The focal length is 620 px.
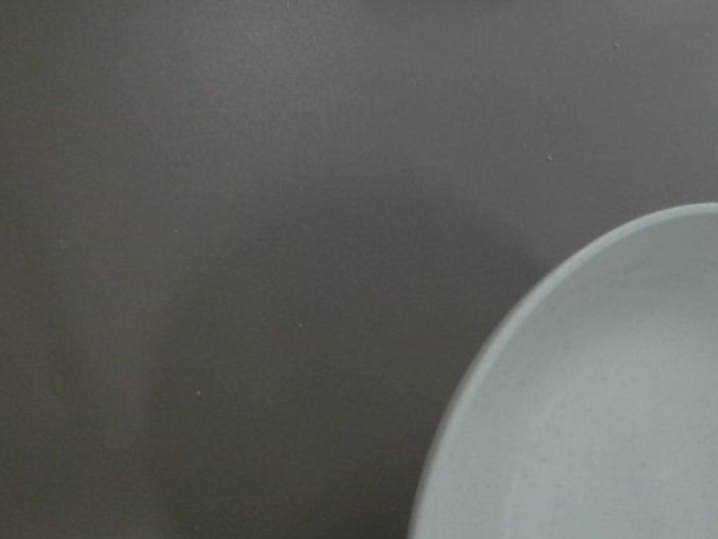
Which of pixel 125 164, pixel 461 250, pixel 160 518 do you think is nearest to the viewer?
pixel 160 518

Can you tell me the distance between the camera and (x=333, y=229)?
0.824 feet

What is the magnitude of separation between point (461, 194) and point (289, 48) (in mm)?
98

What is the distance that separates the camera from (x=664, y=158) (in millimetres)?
328

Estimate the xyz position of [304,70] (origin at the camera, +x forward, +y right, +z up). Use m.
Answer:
(0.262, -0.023, 0.084)

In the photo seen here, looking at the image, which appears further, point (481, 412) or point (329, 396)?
point (329, 396)

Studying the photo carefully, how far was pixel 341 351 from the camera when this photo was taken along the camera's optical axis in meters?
0.240

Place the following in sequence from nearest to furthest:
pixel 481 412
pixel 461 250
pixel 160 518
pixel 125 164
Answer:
pixel 481 412 → pixel 160 518 → pixel 125 164 → pixel 461 250

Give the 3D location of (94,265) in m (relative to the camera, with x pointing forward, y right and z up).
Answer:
(0.217, -0.093, 0.001)

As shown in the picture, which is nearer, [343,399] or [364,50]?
[343,399]

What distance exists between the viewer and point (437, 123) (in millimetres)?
281

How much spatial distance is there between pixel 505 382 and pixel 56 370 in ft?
0.481

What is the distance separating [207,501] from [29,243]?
107mm

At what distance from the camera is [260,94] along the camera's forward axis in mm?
253

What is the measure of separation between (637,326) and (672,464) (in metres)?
0.050

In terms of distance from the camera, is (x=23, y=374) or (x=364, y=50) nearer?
(x=23, y=374)

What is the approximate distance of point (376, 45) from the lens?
27.8 centimetres

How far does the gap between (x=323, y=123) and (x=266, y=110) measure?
0.024m

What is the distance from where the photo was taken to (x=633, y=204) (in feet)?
1.028

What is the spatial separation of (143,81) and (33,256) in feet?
0.255

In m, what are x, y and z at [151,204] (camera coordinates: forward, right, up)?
(0.228, -0.076, 0.024)

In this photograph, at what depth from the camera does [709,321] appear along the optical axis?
0.208 metres

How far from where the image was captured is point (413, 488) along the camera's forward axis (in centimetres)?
23.7
